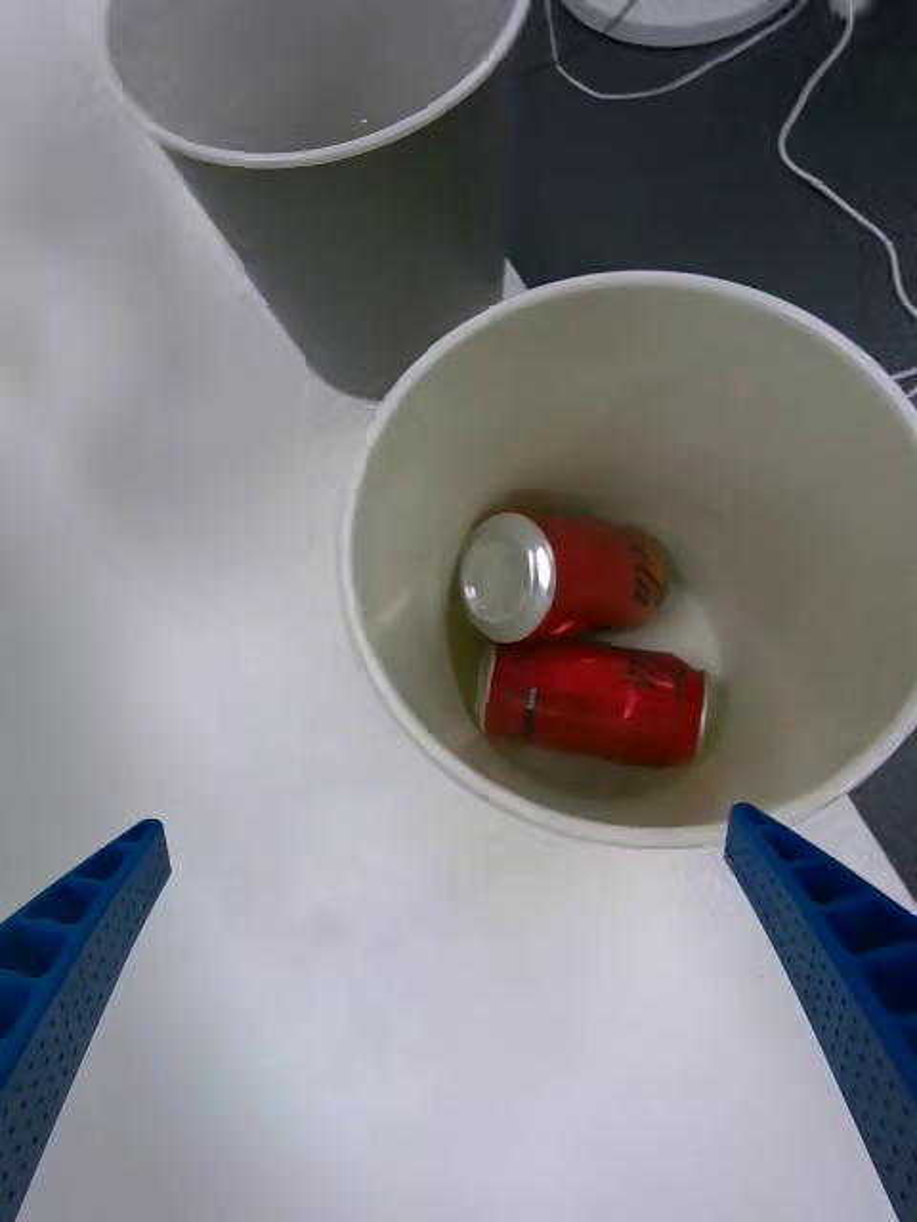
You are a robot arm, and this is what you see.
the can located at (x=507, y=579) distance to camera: 37.5 centimeters
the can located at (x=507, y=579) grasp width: 6.5 centimeters
